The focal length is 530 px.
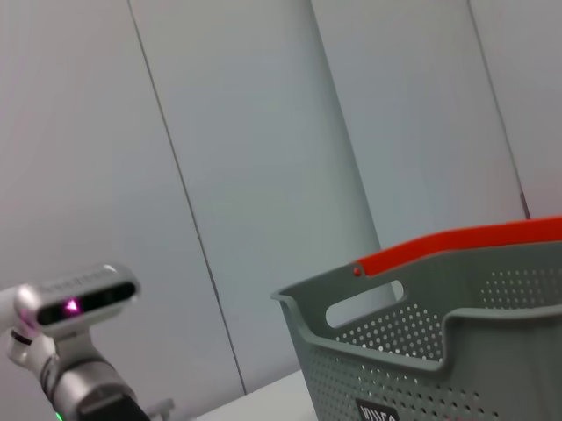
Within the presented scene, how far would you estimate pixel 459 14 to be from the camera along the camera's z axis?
0.645m

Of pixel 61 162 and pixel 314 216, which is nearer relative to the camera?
pixel 61 162

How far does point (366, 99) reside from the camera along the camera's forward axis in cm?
89.1

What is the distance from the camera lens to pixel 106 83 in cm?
85.8

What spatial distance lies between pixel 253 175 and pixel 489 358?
67.9 centimetres

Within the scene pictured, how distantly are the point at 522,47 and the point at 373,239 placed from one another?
0.514 meters

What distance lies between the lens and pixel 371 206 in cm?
98.1

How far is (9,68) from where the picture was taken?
2.637 feet

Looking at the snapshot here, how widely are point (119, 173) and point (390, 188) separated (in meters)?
0.444

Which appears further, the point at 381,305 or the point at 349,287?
the point at 381,305

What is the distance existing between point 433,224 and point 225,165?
14.27 inches

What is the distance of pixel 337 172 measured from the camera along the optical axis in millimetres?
1006

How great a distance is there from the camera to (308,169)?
0.984 m

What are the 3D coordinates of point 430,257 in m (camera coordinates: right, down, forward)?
(0.180, 0.056, 0.664)

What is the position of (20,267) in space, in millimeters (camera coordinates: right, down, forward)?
(-389, 81, 786)

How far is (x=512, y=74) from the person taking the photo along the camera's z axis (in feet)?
1.944

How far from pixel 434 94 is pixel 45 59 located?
585 mm

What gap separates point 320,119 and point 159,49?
12.25 inches

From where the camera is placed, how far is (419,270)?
2.166 ft

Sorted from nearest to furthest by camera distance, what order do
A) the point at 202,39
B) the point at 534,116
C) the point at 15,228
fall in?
the point at 534,116 < the point at 15,228 < the point at 202,39

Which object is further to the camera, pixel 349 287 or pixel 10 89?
pixel 10 89

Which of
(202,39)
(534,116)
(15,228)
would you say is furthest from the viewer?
(202,39)

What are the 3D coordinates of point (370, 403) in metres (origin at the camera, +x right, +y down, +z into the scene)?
(0.066, 0.150, 0.420)
